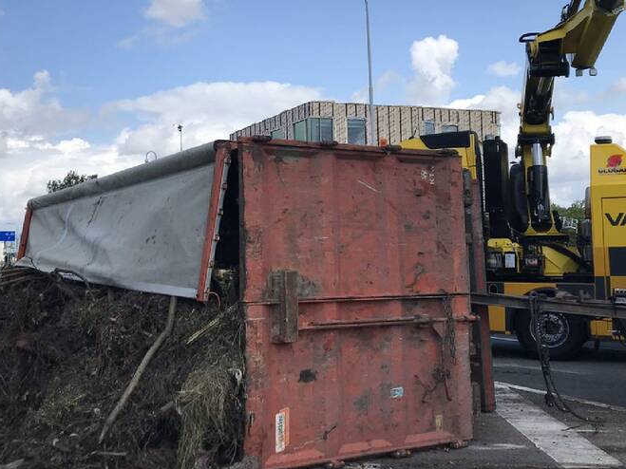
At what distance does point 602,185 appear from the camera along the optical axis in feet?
35.5

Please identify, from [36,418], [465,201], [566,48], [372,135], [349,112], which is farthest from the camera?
[349,112]

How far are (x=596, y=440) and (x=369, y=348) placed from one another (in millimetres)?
2365

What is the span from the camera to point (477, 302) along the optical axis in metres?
7.02

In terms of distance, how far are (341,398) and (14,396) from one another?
274 cm

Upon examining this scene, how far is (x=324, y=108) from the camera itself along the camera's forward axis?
1751 inches

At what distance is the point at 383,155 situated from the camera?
5859 mm

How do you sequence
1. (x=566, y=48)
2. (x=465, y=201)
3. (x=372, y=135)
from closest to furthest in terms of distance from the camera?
(x=465, y=201) → (x=566, y=48) → (x=372, y=135)

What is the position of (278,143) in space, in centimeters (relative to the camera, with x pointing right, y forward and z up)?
(-25, 540, 67)

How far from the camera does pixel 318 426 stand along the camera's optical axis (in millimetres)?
5445

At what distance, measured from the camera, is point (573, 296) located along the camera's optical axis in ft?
25.7

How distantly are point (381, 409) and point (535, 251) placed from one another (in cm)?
668

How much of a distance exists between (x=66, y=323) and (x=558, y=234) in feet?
26.6

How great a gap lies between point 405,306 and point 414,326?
184 millimetres

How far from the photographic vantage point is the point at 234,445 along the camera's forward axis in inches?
201

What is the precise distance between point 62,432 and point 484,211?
8451 millimetres

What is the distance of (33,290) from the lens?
7.43m

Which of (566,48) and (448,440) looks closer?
(448,440)

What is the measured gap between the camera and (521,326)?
1139 cm

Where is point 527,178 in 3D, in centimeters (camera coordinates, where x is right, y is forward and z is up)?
(341, 1180, 90)

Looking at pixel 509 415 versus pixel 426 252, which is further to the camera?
pixel 509 415

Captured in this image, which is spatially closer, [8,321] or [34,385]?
[34,385]

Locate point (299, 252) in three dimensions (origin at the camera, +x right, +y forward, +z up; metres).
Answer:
(-0.10, 5.45, -0.13)
